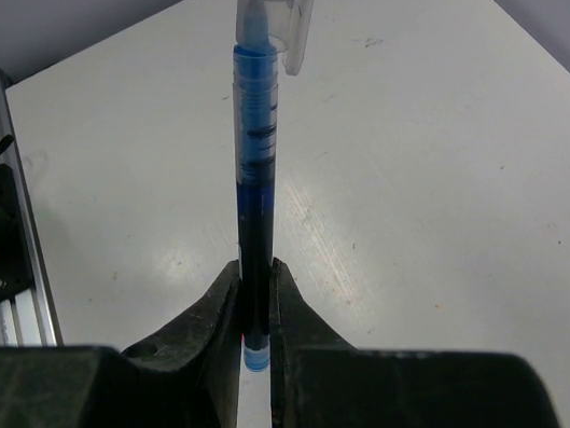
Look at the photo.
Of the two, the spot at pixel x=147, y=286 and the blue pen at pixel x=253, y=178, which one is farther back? the spot at pixel x=147, y=286
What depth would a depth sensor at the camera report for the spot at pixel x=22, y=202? 572 millimetres
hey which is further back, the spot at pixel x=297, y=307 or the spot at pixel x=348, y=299 the spot at pixel x=348, y=299
